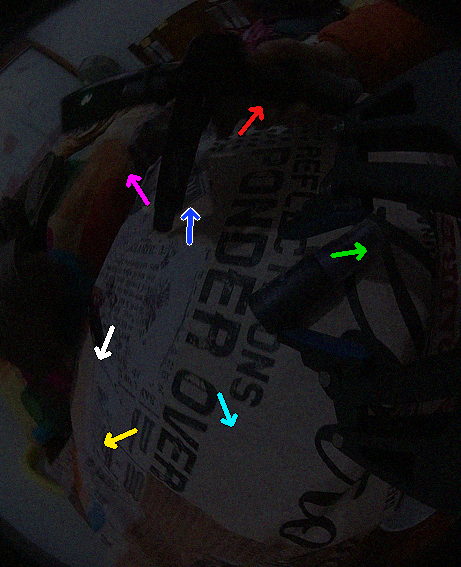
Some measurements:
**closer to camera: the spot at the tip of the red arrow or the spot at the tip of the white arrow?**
The spot at the tip of the red arrow.

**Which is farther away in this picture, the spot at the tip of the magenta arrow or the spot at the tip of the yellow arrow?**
The spot at the tip of the magenta arrow.

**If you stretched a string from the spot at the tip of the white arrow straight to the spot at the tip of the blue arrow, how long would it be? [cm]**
19.4 centimetres.

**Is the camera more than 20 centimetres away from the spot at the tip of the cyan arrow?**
No.

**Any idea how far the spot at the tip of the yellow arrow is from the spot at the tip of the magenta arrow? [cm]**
41.0 centimetres.

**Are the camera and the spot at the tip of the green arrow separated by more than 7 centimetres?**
Yes.

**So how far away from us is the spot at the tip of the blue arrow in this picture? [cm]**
20.2 centimetres.

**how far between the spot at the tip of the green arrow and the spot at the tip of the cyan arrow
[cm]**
13.4 centimetres.

